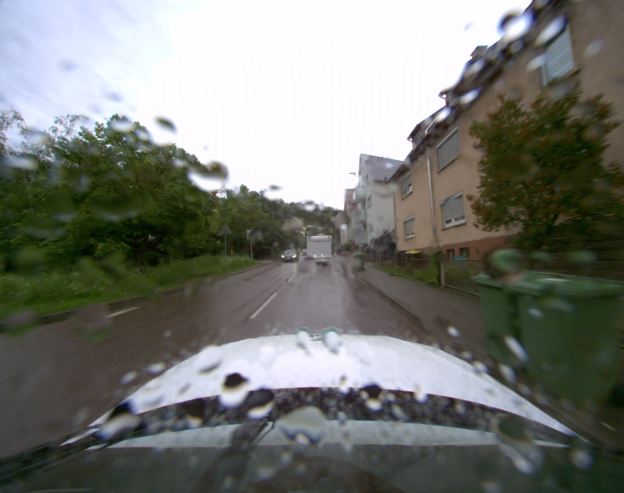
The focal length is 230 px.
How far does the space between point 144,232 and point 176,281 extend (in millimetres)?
2371

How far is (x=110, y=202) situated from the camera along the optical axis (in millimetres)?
8363

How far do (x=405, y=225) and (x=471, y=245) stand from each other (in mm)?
7272

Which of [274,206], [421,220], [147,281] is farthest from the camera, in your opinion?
[274,206]

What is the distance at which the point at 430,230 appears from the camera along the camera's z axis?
12.6 meters

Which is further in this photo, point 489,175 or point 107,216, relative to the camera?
point 107,216

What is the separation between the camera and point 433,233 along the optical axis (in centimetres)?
1231

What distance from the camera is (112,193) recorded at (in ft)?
28.9

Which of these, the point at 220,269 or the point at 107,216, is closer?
the point at 107,216

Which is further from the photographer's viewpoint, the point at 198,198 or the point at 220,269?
the point at 220,269

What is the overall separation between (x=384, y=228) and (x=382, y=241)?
3421mm

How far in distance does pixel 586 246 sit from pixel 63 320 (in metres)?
12.0

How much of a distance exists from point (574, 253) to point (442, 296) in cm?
306

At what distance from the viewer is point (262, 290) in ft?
27.6

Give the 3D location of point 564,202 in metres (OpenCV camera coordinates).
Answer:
(3.95, -0.67, 3.71)

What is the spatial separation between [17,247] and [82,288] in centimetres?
1697

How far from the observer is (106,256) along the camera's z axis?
16724mm

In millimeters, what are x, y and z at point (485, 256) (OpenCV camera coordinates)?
(6200, 421, 8566)

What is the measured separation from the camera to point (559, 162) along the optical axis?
390 cm

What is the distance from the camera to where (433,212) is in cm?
1186

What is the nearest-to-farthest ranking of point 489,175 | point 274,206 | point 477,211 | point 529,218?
point 529,218
point 489,175
point 477,211
point 274,206

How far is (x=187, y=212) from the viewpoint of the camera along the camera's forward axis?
10.1m

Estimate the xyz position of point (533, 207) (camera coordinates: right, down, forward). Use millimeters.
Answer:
(4045, -685, 4347)
